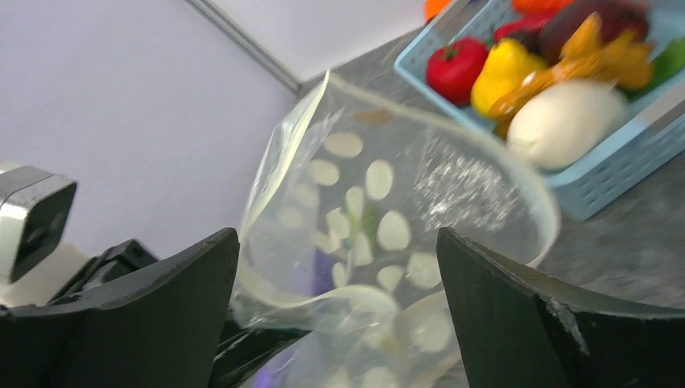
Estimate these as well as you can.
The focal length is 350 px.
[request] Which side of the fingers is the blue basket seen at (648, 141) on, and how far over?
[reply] Right by 8.3 inches.
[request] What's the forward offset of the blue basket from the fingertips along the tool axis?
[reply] Approx. 3.8 inches.
